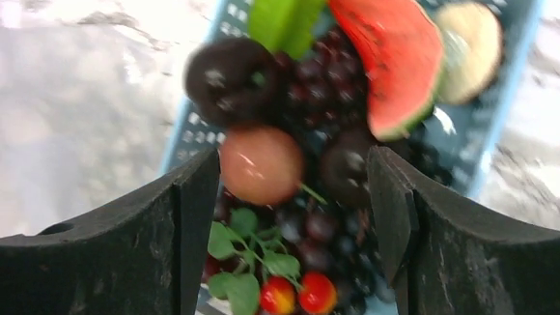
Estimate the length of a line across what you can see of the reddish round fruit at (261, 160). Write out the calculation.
Physical size ≈ 5.5 cm
Edges: (261, 127), (261, 205)
Size in the image = 205 − 127 = 78 px
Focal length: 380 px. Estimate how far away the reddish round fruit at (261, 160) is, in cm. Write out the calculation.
Depth = focal length × physical size / size in the image = 380 × 5.5 / 78 = 26.8 cm
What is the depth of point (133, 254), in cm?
7.5
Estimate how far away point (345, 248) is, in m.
0.266
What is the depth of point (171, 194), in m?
0.096
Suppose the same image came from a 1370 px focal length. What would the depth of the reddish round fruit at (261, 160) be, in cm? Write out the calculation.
Depth = focal length × physical size / size in the image = 1370 × 5.5 / 78 = 96.6 cm
